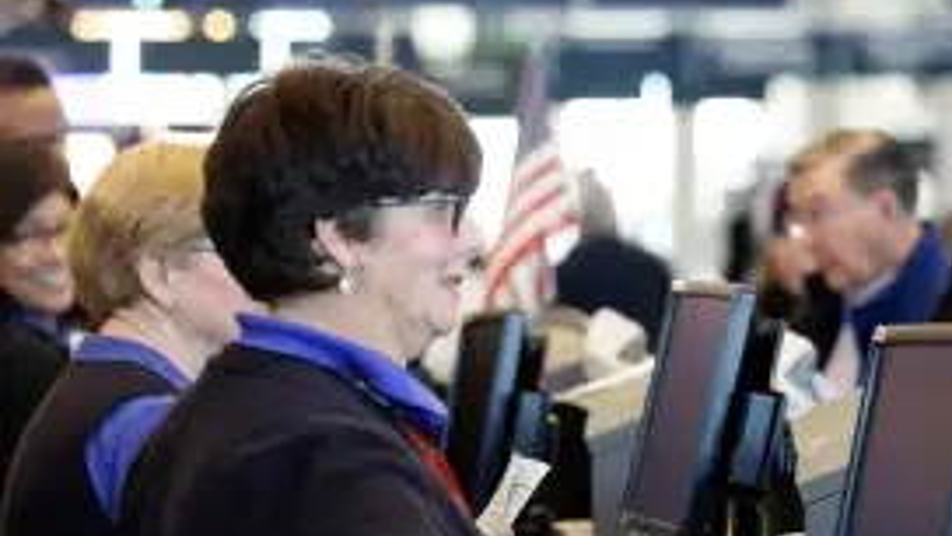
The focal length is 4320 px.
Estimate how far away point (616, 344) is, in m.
10.344
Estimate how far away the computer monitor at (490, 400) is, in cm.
808.6
